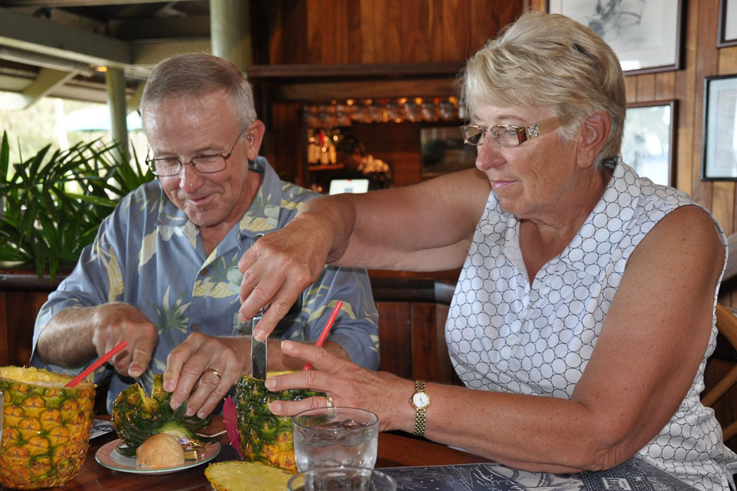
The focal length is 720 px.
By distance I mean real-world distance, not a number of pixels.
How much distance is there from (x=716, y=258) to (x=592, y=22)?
3192 mm

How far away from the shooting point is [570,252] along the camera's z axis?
1.45 metres

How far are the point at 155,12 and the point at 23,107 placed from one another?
302cm

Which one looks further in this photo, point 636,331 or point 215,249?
point 215,249

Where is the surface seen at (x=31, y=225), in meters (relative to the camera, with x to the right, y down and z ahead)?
(-1.32, -0.08, 2.81)

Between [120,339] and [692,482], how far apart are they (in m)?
1.09

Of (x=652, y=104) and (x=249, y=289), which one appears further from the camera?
(x=652, y=104)

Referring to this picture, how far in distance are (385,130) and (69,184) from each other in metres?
8.92

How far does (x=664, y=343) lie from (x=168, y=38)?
10133mm

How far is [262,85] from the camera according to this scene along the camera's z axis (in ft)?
18.5

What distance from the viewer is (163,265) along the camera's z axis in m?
1.78

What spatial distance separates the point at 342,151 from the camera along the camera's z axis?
7.40 m

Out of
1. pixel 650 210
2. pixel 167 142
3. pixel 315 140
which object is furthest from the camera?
pixel 315 140

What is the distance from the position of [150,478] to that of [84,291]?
85cm

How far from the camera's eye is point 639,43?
3.96m

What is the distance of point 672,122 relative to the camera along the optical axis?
389 cm

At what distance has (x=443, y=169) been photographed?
25.2ft

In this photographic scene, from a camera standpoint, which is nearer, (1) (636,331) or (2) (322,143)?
(1) (636,331)

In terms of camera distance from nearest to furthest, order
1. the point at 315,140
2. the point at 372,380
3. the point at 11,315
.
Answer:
1. the point at 372,380
2. the point at 11,315
3. the point at 315,140

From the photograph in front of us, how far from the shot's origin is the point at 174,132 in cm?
162

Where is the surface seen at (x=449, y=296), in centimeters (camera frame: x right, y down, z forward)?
(27, 17, 236)

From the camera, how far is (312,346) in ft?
3.40

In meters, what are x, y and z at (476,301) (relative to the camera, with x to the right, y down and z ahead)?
(0.23, 0.12, 1.55)
